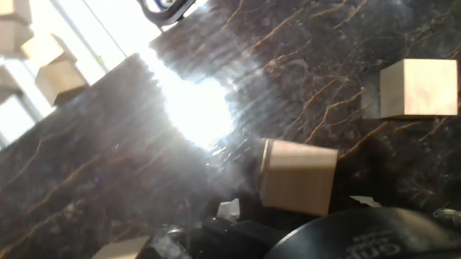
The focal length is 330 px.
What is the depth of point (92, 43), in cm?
34.3
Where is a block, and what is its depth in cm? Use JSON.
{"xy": [418, 81], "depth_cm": 29.3}
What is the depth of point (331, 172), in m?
0.243
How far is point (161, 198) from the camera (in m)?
0.337
